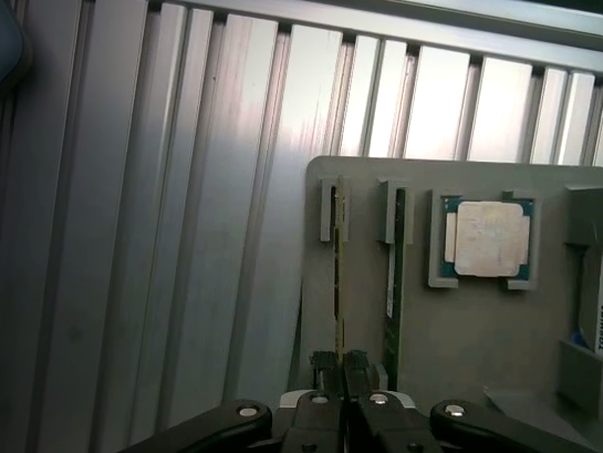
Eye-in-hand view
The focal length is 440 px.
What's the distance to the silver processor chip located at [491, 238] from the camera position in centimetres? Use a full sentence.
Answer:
The silver processor chip located at [491, 238] sits 24.7 centimeters from the camera.
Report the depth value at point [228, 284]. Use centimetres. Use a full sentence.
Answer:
By my estimate, point [228, 284] is 27.3 centimeters from the camera.
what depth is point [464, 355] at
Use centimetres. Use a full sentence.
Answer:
The camera sees point [464, 355] at a depth of 26.4 centimeters.
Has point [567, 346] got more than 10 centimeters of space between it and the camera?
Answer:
yes
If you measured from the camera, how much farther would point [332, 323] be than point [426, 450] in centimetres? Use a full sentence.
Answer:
Relative to point [426, 450], point [332, 323] is further back by 18.1 centimeters.
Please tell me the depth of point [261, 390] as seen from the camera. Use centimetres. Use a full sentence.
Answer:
Point [261, 390] sits 27.5 centimeters from the camera.
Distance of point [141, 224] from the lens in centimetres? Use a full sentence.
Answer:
Relative to the camera, point [141, 224] sits at a depth of 27.3 centimeters.
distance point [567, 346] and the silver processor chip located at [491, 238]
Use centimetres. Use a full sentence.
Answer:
Measured point to point, point [567, 346] and the silver processor chip located at [491, 238] are 8.4 centimeters apart.
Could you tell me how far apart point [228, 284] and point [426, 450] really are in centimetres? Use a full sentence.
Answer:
As the crow flies, point [228, 284] to point [426, 450] is 20.3 centimeters.
